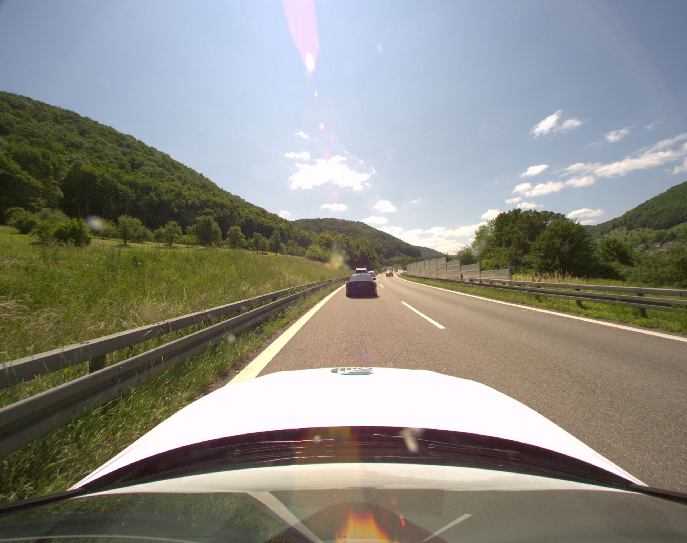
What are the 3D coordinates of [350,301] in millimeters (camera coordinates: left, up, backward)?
(-119, -1596, -13108)

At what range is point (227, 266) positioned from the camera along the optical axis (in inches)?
644

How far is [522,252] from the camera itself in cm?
4994

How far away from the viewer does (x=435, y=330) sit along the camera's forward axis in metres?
6.56

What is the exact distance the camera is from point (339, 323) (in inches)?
294

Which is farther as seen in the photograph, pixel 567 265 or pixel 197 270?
pixel 567 265

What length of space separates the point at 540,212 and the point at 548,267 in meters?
21.6

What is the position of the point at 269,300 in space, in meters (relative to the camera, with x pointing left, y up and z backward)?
(2.50, -0.96, -8.21)

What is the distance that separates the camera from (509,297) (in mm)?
12426

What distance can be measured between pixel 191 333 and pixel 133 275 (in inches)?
269

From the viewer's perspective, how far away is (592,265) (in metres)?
40.8

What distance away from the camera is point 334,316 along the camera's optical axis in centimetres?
880

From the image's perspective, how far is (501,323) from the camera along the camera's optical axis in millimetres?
7242

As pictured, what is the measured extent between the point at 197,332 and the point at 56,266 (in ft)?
19.9

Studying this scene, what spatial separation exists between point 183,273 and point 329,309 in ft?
22.9

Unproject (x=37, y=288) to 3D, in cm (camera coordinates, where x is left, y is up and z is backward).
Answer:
(763, -45, -631)

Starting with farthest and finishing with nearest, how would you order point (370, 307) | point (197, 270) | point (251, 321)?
1. point (197, 270)
2. point (370, 307)
3. point (251, 321)

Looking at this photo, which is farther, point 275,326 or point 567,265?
point 567,265

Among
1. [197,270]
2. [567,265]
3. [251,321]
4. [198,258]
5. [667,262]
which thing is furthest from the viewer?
[567,265]

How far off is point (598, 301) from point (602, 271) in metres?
44.2

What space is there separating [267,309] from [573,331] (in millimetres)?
7685

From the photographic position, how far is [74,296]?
6.98 metres

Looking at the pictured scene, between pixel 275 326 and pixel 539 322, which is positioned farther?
pixel 539 322
